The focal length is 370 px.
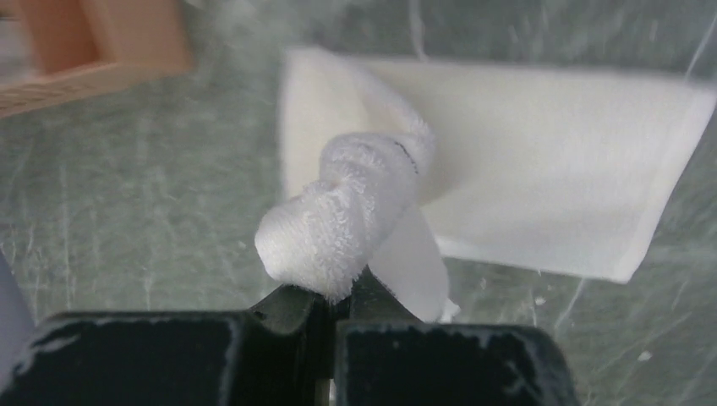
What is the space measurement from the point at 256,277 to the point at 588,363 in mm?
331

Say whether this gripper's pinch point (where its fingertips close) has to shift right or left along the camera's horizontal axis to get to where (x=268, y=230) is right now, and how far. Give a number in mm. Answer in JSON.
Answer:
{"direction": "left", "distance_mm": 19}

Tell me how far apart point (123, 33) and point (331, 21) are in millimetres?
150

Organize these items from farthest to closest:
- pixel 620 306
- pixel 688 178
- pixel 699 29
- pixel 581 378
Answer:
pixel 581 378
pixel 620 306
pixel 688 178
pixel 699 29

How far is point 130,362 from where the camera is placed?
0.031 meters

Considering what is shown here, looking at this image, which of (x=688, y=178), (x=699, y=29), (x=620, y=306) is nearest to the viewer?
(x=699, y=29)

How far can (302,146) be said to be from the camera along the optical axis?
1.065 feet

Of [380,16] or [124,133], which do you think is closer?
[380,16]

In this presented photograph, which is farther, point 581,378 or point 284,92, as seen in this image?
point 581,378

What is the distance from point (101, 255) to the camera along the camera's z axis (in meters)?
0.404

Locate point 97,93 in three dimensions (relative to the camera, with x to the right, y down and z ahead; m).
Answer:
(-0.244, -0.105, 0.338)

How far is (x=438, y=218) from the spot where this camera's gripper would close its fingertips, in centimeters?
18.2

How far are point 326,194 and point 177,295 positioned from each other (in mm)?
365

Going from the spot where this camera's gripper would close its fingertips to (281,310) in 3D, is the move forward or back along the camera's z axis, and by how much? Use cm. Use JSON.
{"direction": "back", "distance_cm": 7.2}

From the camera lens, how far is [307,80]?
30.7 centimetres

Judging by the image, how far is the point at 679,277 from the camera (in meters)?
0.301

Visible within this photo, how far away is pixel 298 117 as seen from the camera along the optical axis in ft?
1.043

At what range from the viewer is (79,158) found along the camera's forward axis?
1.218ft

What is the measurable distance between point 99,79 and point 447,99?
0.272 m

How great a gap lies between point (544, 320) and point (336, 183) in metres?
0.305

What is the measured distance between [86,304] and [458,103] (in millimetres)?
471

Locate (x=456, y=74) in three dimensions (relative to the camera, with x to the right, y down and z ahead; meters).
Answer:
(0.078, -0.103, 0.286)

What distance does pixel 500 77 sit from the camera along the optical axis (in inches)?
11.05

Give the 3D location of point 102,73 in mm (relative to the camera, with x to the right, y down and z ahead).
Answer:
(-182, -95, 258)

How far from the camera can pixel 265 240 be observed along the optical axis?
0.337ft

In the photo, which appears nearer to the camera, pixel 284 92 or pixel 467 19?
pixel 467 19

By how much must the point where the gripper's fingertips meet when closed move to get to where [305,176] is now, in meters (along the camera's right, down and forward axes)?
(-0.041, -0.044, 0.182)
